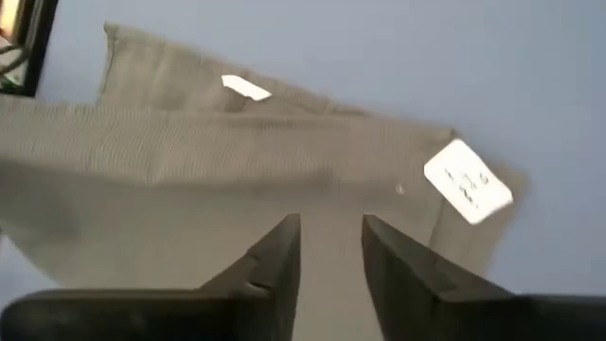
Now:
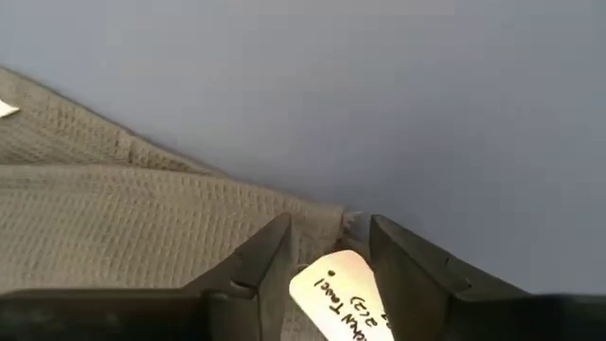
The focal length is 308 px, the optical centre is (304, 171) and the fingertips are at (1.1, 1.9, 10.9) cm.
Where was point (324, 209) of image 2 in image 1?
[441, 128]
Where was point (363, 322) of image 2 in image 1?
[469, 188]
